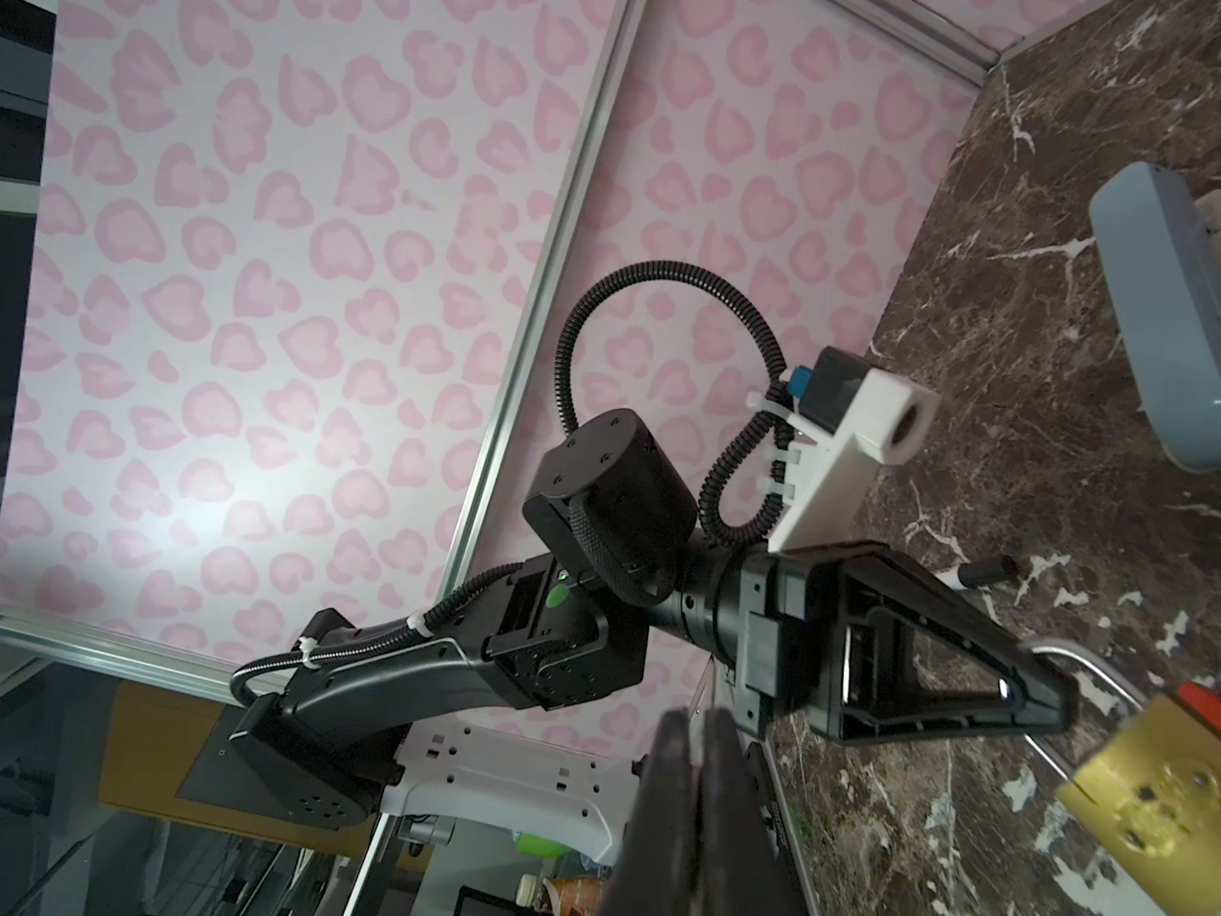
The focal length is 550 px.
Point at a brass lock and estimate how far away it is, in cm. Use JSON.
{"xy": [1182, 811], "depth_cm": 14.7}
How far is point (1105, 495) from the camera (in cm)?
31.4
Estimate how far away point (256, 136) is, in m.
0.613
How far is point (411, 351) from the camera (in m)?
0.685
